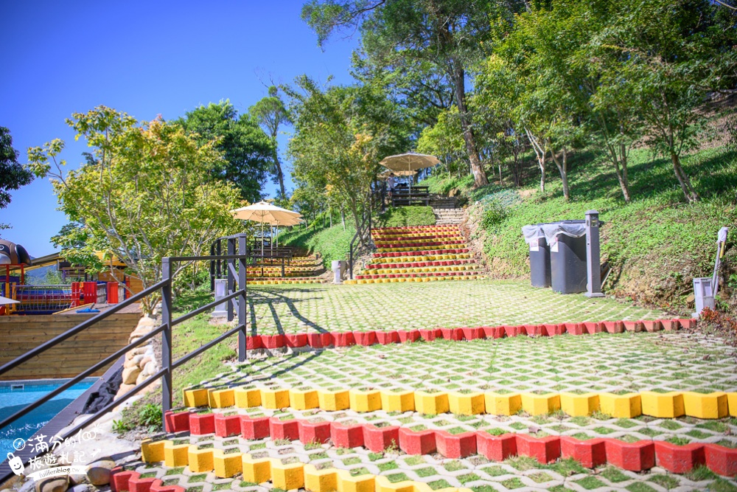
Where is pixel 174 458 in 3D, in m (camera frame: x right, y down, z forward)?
(-1.34, 1.46, 3.08)

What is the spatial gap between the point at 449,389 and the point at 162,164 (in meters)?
7.67

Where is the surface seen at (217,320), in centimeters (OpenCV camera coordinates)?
(-225, 111, 666)

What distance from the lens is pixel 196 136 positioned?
1062cm

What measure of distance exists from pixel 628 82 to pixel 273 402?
8.66 metres

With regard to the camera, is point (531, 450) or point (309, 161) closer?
point (531, 450)

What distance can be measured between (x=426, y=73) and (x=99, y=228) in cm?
2414

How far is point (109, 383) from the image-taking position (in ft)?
21.3

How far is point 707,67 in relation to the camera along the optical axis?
25.1 feet

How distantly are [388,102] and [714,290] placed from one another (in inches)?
875

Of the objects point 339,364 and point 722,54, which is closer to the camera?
point 339,364

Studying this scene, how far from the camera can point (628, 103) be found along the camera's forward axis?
8.94 meters

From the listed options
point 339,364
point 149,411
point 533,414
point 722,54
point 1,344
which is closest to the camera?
point 533,414

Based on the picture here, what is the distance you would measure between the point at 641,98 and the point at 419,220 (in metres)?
10.8

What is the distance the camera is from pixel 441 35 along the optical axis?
66.5 feet

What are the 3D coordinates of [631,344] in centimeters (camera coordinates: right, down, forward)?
(290, 108, 491)

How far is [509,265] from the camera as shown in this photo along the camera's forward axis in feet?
40.9

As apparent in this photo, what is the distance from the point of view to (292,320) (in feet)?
21.0

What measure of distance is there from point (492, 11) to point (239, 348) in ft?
61.0

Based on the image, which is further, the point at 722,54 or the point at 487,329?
the point at 722,54

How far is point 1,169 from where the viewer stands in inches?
726

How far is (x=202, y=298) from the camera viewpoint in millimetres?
9789

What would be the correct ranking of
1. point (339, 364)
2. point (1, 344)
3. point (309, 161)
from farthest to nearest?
point (309, 161), point (1, 344), point (339, 364)
